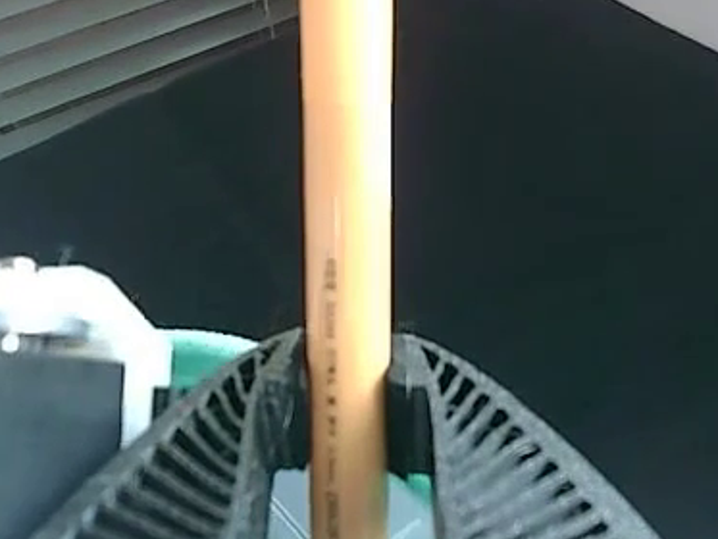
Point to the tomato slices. I can't see the tomato slices here.
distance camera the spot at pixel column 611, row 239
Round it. Approximately 50 cm
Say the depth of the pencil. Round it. Approximately 12 cm
